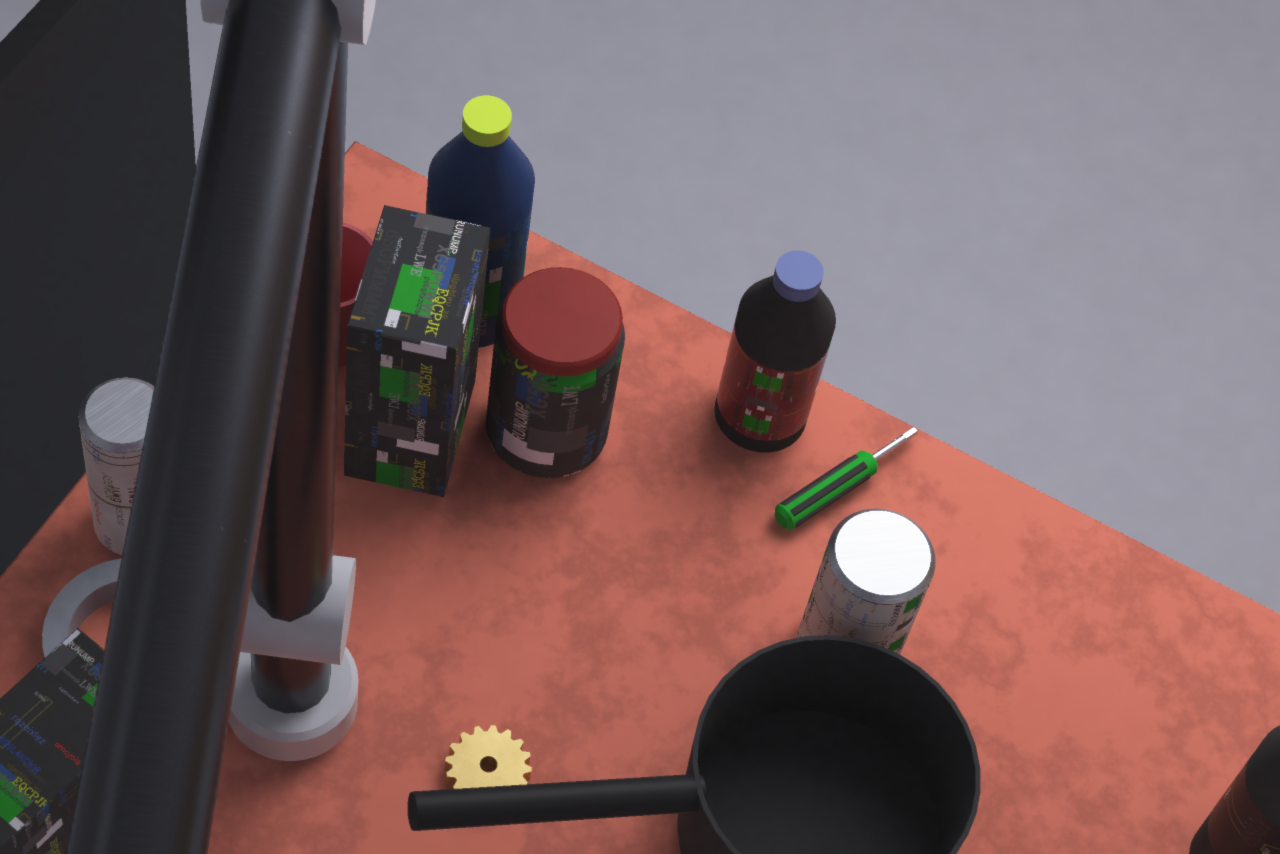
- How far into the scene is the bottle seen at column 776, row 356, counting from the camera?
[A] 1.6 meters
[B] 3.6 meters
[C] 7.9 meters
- [A] 1.6 meters
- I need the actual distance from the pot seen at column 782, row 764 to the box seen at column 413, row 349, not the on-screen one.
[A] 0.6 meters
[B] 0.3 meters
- [B] 0.3 meters
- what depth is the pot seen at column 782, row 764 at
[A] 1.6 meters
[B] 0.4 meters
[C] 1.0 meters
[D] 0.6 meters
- [A] 1.6 meters
